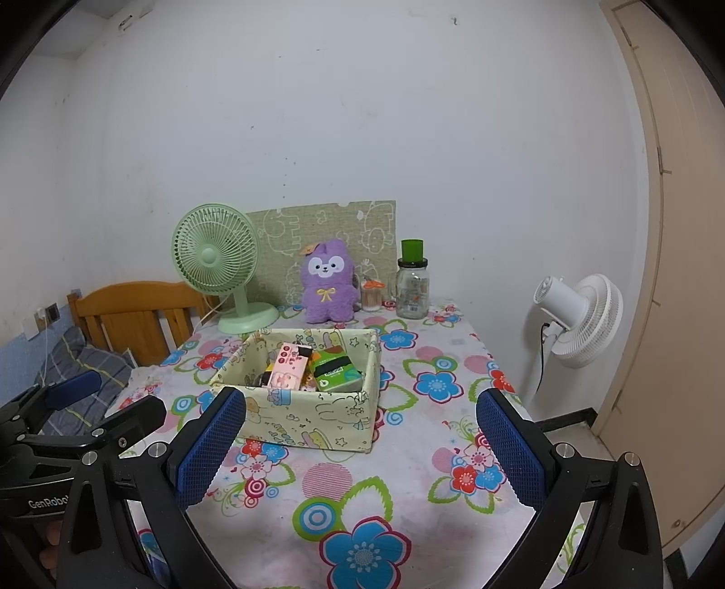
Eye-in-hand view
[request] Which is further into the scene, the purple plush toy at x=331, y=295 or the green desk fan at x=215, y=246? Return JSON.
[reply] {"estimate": "purple plush toy"}
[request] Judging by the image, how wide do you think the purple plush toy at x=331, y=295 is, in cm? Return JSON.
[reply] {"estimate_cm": 13}
